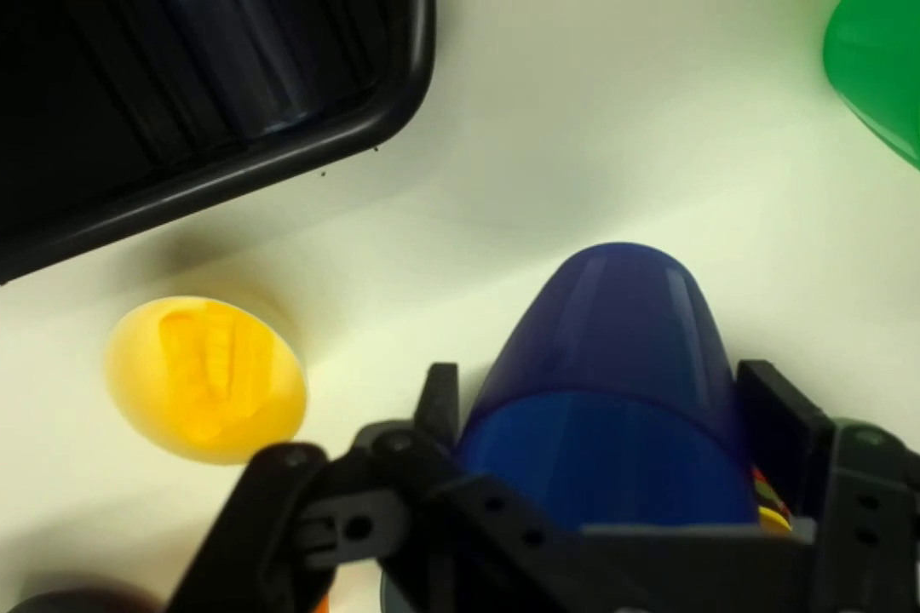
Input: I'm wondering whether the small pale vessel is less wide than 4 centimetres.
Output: No.
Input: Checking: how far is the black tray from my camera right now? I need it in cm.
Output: 21.0
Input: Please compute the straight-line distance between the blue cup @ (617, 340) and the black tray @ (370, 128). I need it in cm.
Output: 11.6
